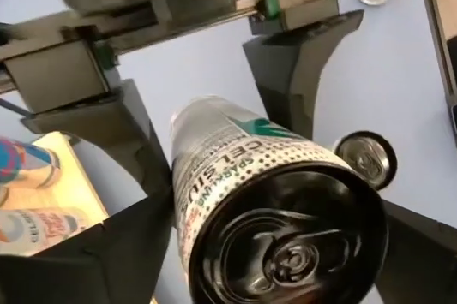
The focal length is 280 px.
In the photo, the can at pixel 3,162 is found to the left of the gripper.
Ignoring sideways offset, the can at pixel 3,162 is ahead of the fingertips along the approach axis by 14.0 cm.
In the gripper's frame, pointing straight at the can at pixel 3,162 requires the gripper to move down.
